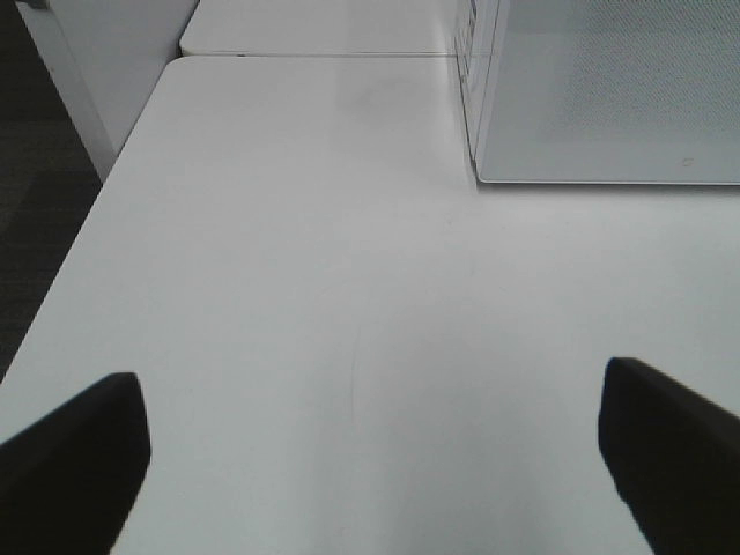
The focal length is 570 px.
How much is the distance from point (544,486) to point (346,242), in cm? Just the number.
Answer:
24.3
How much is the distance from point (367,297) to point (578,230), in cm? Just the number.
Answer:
19.6
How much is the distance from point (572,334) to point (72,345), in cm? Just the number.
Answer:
37.1
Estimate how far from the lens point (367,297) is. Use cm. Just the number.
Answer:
45.2
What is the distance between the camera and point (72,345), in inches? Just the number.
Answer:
16.9
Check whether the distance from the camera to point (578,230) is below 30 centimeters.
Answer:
no
